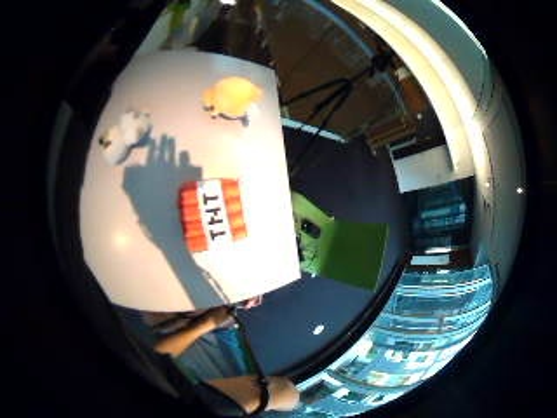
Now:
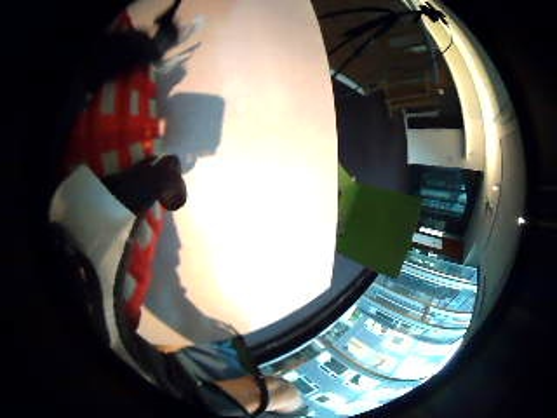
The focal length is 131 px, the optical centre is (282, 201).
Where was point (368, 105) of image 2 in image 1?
[351, 150]
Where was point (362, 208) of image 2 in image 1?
[341, 242]
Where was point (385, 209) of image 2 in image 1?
[358, 241]
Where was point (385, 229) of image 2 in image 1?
[360, 256]
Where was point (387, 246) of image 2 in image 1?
[362, 269]
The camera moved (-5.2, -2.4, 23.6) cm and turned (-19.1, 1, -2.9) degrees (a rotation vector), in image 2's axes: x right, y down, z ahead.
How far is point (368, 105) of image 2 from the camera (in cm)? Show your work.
In image 1: (351, 150)
Lens distortion: too large to triangulate
Estimated depth ~ 135.8 cm
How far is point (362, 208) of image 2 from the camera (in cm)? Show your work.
In image 1: (341, 242)
Lens distortion: too large to triangulate
Estimated depth ~ 61.1 cm
